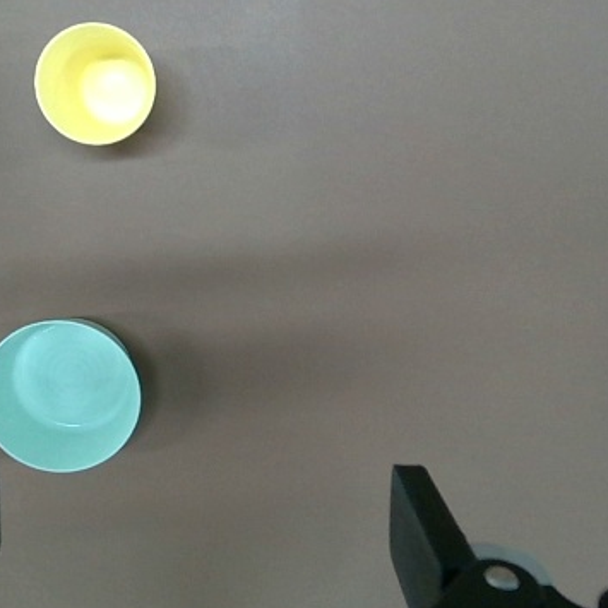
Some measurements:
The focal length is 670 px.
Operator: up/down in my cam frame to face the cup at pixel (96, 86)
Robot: up
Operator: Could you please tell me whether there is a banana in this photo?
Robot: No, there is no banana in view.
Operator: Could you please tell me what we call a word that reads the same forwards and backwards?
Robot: A palindrome
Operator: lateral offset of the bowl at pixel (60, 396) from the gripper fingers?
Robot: left by 132 millimetres
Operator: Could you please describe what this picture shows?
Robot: A yellow cup and a turquoise bowl-like container sit on a plain grey-brown surface, with a black gripper part at the lower right.
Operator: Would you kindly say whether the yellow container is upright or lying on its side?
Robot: Upright
